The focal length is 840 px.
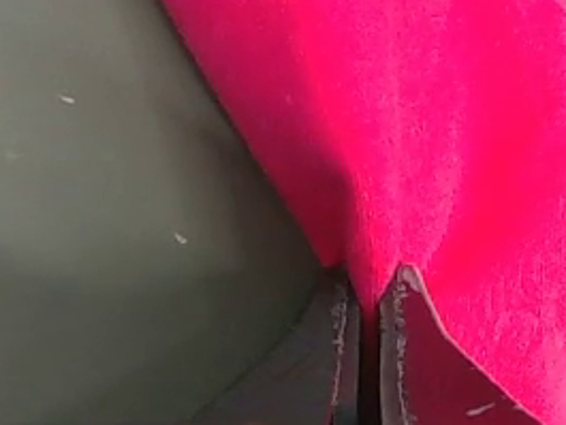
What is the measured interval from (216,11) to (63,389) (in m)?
0.06

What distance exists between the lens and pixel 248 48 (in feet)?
0.44

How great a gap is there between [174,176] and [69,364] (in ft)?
0.10

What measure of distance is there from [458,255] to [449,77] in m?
0.04

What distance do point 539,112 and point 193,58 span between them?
0.250 feet

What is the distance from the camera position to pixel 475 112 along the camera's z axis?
16.6cm

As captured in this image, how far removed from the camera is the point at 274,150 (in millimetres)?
142

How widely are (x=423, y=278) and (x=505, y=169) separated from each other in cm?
3.2

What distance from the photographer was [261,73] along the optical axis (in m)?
0.14

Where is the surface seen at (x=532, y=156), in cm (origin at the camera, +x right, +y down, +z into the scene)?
(5.2, -1.2, 16.9)

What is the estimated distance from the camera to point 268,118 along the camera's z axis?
0.14m

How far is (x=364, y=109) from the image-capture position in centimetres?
14.4

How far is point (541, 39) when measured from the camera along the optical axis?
173mm

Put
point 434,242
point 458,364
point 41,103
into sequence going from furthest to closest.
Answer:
1. point 434,242
2. point 41,103
3. point 458,364

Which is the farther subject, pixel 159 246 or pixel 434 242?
pixel 434 242

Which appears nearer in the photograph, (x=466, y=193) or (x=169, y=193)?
(x=169, y=193)

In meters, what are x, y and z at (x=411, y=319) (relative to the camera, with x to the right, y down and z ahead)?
(0.018, 0.015, 0.115)

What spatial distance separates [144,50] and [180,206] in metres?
0.03

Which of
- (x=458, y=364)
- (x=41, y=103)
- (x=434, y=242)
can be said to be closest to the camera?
(x=458, y=364)

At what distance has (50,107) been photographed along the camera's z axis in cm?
12.1

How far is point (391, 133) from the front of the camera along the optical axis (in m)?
0.15

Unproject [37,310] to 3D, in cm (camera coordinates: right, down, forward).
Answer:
(-3.3, 1.3, 11.9)

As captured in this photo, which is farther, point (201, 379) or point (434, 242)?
point (434, 242)
